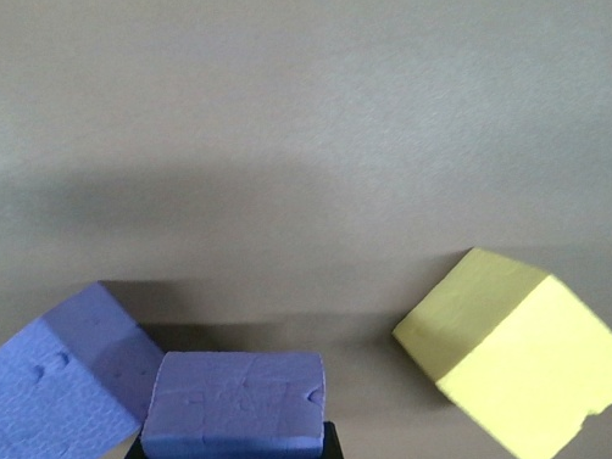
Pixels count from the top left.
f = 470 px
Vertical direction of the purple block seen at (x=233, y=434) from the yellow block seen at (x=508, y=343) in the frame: down
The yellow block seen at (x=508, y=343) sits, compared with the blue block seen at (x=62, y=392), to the right in the photo.
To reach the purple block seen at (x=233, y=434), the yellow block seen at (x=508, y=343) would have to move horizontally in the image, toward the left.
